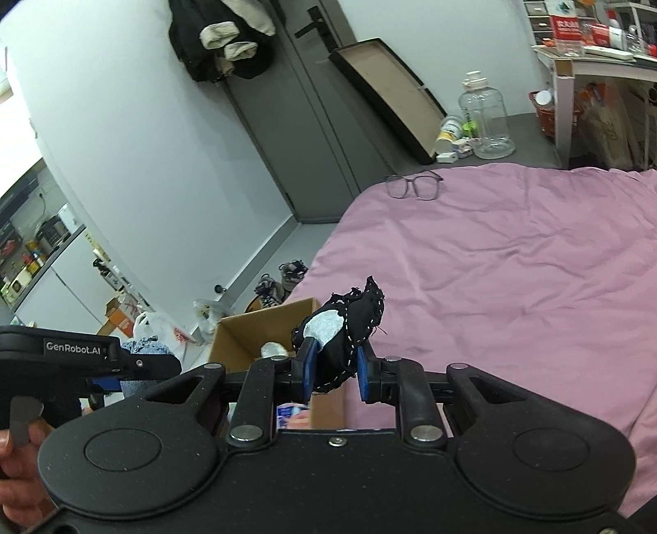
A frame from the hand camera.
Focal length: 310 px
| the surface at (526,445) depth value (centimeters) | 4.6 |
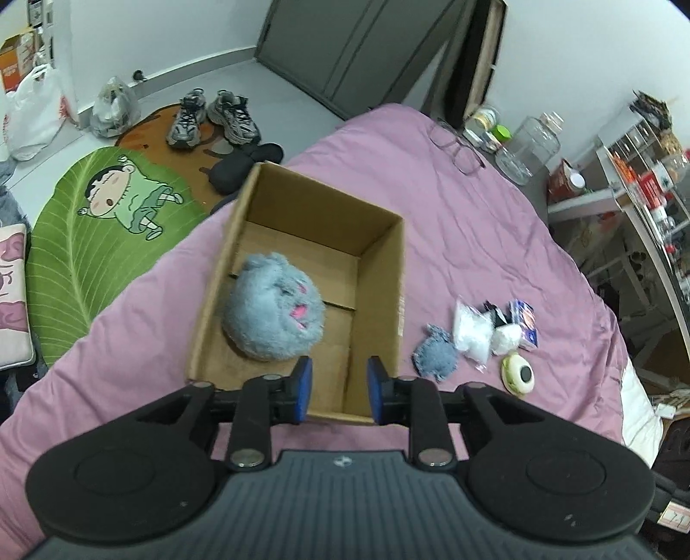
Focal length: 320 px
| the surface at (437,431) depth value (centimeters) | 7.0 |
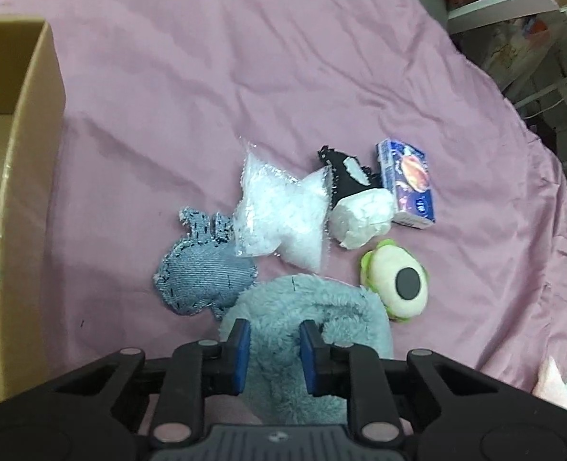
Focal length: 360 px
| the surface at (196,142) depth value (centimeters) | 24.0 |
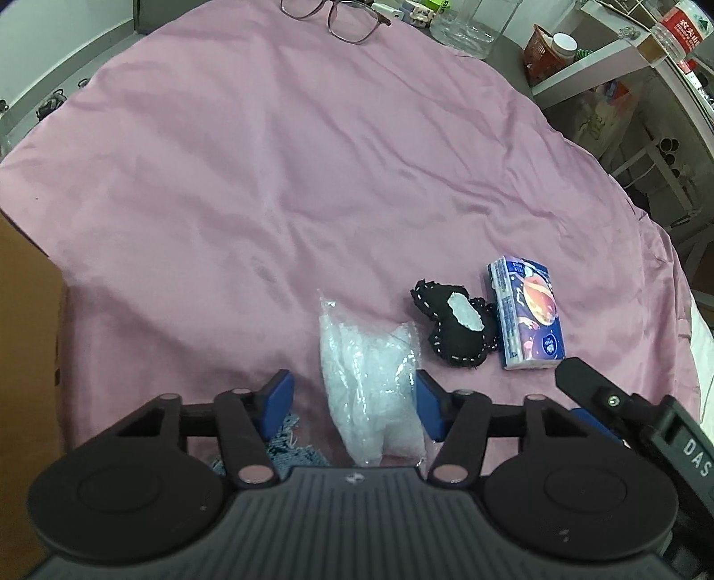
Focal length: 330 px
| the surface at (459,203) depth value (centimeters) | 23.3 |
